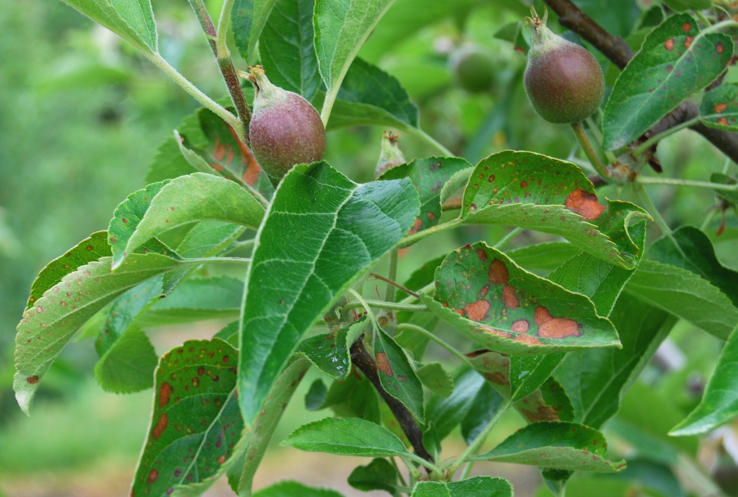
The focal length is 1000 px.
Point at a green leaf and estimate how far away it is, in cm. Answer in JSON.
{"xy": [311, 261], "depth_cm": 23.6}
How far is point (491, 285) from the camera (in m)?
0.27
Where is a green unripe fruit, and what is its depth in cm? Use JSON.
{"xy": [283, 129], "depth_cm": 26.0}
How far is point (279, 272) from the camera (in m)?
0.23
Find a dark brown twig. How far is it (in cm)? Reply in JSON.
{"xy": [391, 400], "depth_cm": 30.4}
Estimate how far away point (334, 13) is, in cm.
29.0
